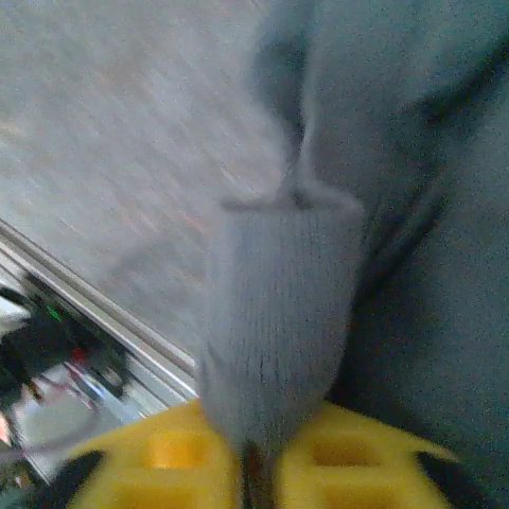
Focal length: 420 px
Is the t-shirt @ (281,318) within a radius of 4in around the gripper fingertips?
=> Yes.
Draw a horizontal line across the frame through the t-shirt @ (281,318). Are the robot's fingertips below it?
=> Yes.
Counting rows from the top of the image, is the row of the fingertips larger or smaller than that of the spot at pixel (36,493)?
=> Smaller.
